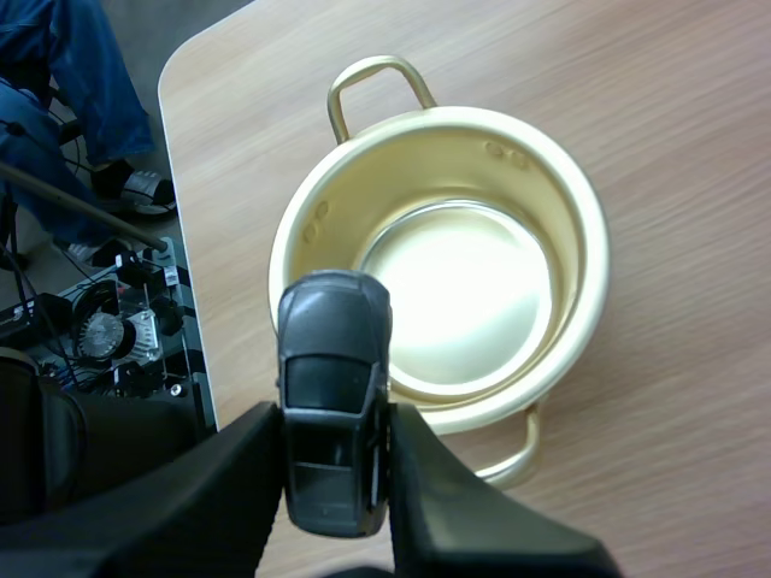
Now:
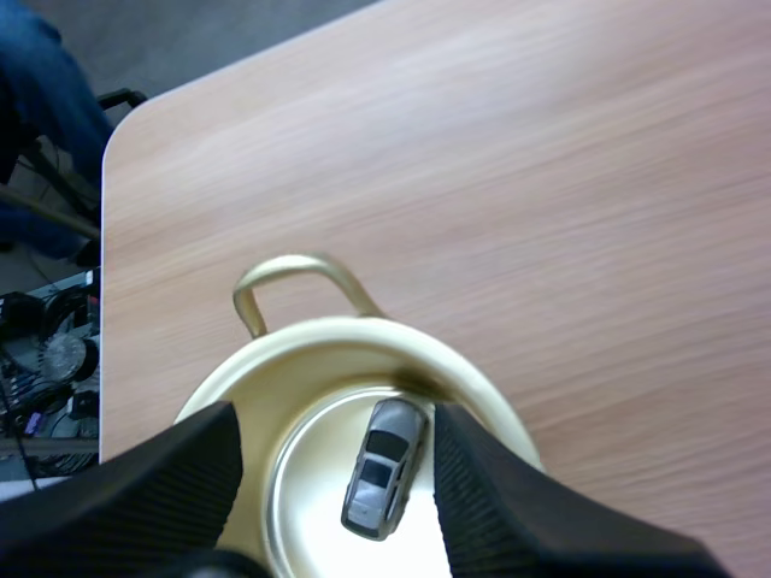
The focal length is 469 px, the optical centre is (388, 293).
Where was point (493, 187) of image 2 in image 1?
[502, 41]
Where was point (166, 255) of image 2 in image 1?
[231, 150]
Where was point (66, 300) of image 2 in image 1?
[94, 295]
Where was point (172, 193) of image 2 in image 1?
[227, 102]
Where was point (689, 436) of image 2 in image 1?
[684, 183]
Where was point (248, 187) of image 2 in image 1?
[294, 84]
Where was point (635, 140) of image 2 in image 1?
out of view
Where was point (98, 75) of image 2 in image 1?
hidden
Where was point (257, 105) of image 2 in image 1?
[290, 21]
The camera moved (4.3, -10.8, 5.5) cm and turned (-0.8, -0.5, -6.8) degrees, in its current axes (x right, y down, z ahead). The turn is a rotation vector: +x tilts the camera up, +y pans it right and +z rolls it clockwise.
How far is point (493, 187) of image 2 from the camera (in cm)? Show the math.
Match in image 1: (502, 41)
Lens distortion: small
Without the rotation = (502, 41) rotated by (0.8, 0.5, 6.8) degrees = (537, 48)
Parallax in y = 48 - 187 = -139 px
Pixels from centre = 48 - 293 = -245 px
Depth = (focal length * move down - pixels from centre * move ahead) / parallax = (469 * (-10.8) - (-245) * 5.5) / (-139) = (-5065.2 - (-1347.5)) / (-139) = -3717.7 / (-139) = 26.7 cm
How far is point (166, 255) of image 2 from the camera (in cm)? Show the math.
Match in image 1: (231, 150)
Lens distortion: small
Without the rotation = (231, 150) rotated by (0.8, 0.5, 6.8) degrees = (253, 126)
Parallax in y = 126 - 255 = -129 px
Pixels from centre = 126 - 293 = -167 px
Depth = (focal length * move down - pixels from centre * move ahead) / parallax = (469 * (-10.8) - (-167) * 5.5) / (-129) = (-5065.2 - (-918.5)) / (-129) = -4146.7 / (-129) = 32.1 cm
